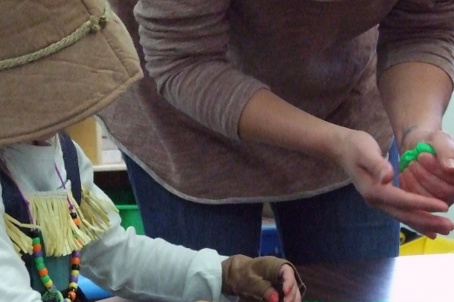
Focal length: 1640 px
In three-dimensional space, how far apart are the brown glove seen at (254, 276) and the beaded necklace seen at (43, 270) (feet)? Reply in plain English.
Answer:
Looks like 0.9 feet.
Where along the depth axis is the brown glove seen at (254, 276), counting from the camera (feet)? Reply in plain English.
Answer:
Approximately 7.2 feet.
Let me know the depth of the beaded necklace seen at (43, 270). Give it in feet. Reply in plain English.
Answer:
About 7.1 feet.
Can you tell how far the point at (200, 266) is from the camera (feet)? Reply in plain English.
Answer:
Depth: 7.3 feet.
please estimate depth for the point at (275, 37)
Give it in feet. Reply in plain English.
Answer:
The point at (275, 37) sits about 8.0 feet away.
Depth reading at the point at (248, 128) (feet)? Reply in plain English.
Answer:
7.7 feet, roughly.
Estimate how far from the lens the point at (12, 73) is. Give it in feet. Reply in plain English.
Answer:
Its depth is about 6.8 feet.
